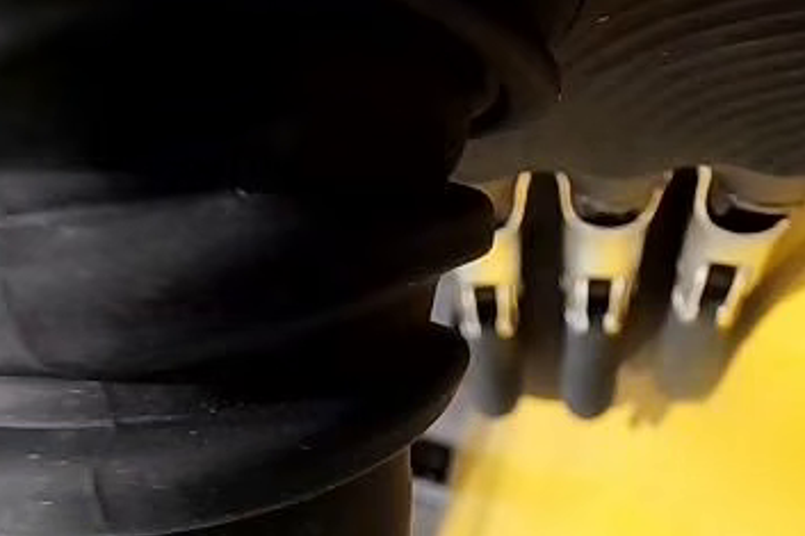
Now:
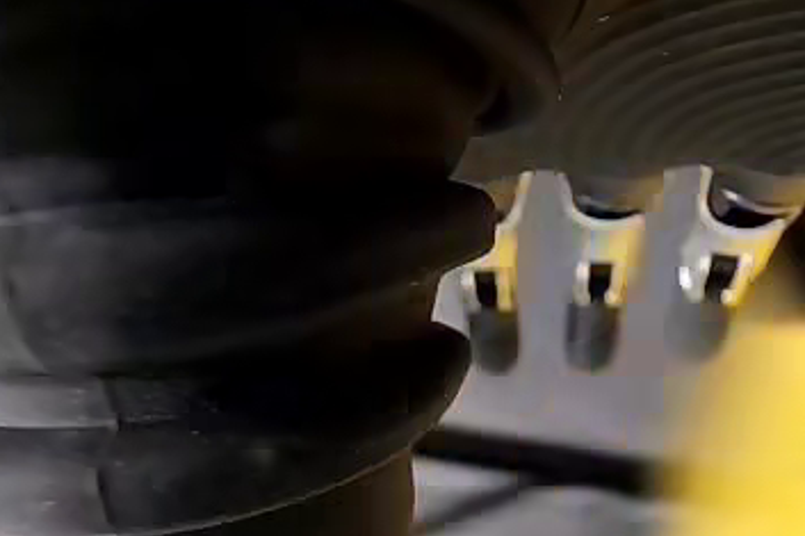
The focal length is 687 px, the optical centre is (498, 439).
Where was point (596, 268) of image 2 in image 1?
on the gripper
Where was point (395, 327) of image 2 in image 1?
on the gripper
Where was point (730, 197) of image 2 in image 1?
on the gripper
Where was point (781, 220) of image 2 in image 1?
on the gripper
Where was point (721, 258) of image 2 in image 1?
on the gripper
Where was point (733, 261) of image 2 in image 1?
on the gripper
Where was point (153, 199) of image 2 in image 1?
on the gripper
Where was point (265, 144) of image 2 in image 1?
on the gripper
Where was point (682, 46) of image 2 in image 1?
on the gripper
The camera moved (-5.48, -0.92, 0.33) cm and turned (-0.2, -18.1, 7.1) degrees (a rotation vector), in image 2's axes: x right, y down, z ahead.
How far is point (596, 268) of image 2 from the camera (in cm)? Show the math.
In image 1: it moves with the camera, so can't triangulate
Depth ≈ 15.8 cm
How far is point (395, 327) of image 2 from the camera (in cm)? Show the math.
In image 1: it moves with the camera, so can't triangulate
Depth ≈ 6.6 cm
